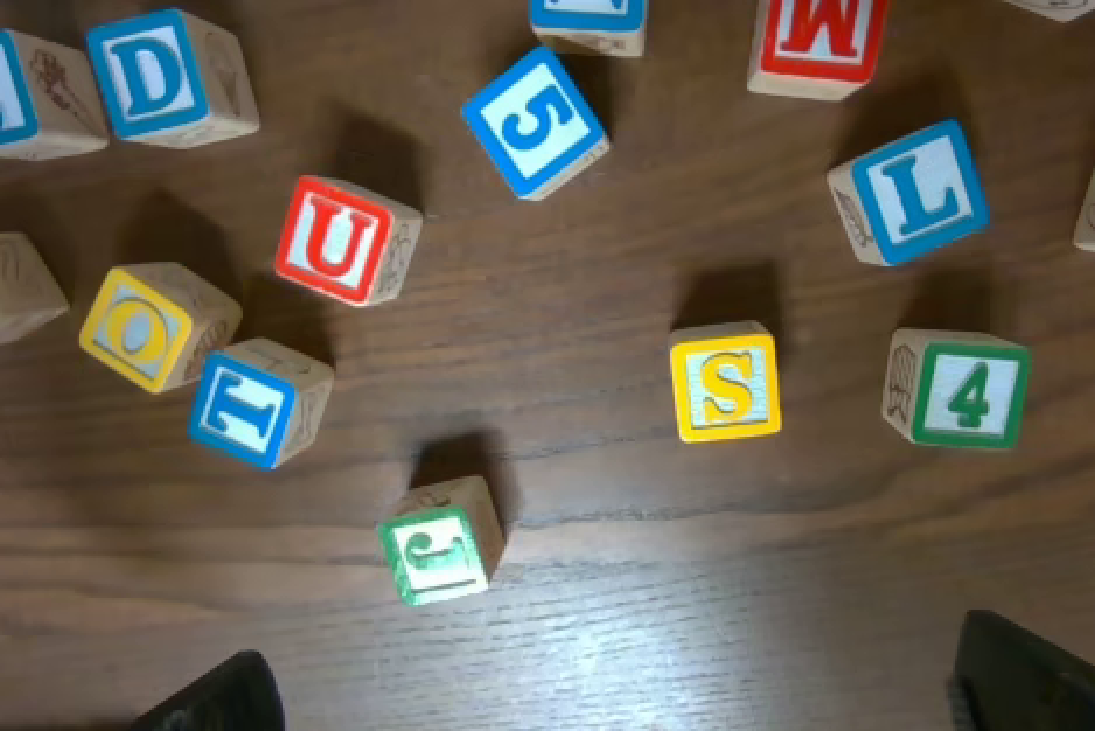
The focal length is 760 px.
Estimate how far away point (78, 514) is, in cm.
28.4
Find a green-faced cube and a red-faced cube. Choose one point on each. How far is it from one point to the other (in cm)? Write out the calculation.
Green-faced cube: pixel (958, 372), depth ≈ 21.4 cm
Red-faced cube: pixel (351, 232), depth ≈ 22.0 cm
Difference across the image ≈ 17.9 cm
Depth difference = 22.0 - 21.4 = 0.6 cm
Total distance = √(difference across the image² + depth difference²) = √(17.9² + 0.6²) = 17.9 cm
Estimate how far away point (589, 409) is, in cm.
25.8
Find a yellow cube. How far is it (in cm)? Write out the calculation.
Location: (164, 318)
Edges: (123, 375), (190, 274)
Size in pixels = √((190 - 123)² + (375 - 274)²) = 121 px
Real size ≈ 3.8 cm
Distance from the camera = focal length · real size / size in pixels = 760 · 3.8 / 121 = 23.9 cm
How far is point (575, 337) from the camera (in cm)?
25.2
